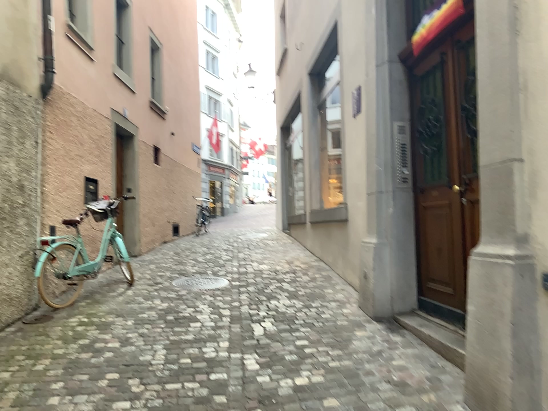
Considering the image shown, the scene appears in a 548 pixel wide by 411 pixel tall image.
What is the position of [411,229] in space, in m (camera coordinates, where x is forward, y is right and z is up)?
(4.12, 1.28, -0.21)

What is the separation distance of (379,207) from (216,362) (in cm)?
199

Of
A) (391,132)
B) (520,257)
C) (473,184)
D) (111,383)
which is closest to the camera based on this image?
(520,257)

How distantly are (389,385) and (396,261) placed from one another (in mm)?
1501

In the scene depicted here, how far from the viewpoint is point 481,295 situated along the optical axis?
2385 mm

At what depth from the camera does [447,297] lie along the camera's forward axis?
12.0ft

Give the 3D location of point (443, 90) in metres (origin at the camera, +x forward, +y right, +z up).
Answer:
(3.63, 1.38, 0.92)

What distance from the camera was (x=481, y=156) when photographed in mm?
2656

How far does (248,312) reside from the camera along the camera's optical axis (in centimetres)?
442

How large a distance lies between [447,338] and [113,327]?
2.72 m

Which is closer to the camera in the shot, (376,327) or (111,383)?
(111,383)

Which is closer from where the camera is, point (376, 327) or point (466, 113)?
point (466, 113)

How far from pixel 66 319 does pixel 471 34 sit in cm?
411

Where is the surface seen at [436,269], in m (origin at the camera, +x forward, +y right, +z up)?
(3.83, 1.40, -0.54)

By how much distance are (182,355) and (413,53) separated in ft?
10.1

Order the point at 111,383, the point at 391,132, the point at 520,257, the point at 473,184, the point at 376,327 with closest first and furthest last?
the point at 520,257 → the point at 111,383 → the point at 473,184 → the point at 376,327 → the point at 391,132

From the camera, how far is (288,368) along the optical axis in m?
3.07

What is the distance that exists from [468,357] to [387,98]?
2.48 m

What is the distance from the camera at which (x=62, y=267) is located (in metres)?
4.50

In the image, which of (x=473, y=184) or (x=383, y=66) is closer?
(x=473, y=184)

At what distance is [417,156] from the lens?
4051 mm

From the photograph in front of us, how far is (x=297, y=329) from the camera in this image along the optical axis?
3.87m

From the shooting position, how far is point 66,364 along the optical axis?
3.19 metres
